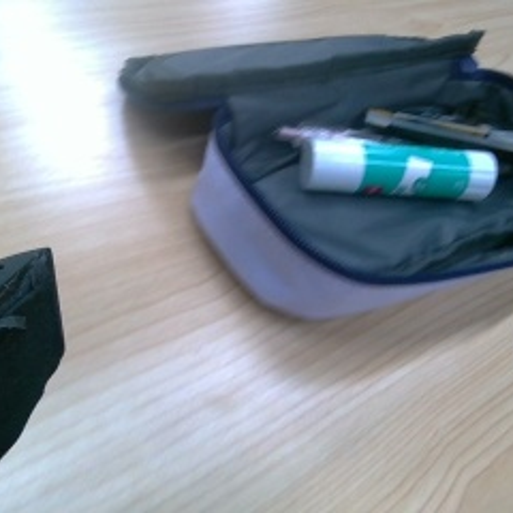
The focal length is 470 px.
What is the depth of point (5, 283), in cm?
7.4
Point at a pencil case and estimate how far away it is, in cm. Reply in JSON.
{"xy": [447, 240], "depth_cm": 21.7}
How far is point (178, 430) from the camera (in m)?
0.16
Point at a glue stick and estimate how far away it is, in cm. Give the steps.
Position in the image: (353, 165)
Endpoints: (301, 163), (497, 175)
Size in pixels = √((497 − 301)² + (175 − 163)²) = 196 px
Real size ≈ 10.0 cm
Depth = focal length × real size ÷ size in pixels = 470 × 10.0 ÷ 196 = 24.0 cm
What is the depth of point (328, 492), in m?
0.15
